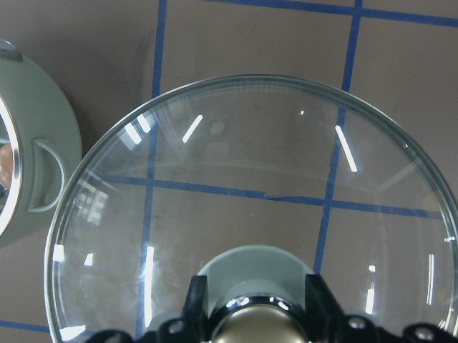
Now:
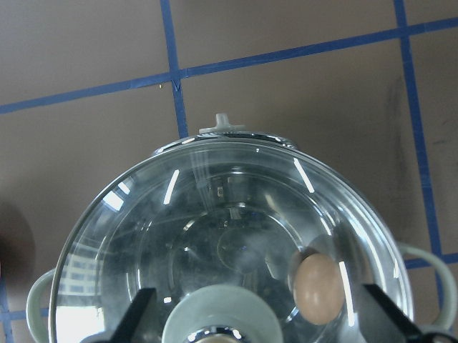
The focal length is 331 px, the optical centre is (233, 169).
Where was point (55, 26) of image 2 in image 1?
out of view
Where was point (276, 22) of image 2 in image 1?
out of view
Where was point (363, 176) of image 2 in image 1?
[107, 103]
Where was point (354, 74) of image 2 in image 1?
[118, 18]
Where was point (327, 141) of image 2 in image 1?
[85, 67]
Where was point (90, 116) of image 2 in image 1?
out of view
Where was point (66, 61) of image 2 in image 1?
out of view
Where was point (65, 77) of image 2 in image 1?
out of view
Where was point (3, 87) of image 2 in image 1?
out of view
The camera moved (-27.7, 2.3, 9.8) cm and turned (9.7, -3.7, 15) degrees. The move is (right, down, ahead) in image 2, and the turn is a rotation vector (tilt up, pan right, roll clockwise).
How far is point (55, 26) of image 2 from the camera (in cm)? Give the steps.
Match in image 1: out of view, so can't triangulate
Depth: about 37.2 cm
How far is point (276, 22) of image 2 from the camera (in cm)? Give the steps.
Match in image 1: out of view, so can't triangulate
Depth: about 35.1 cm
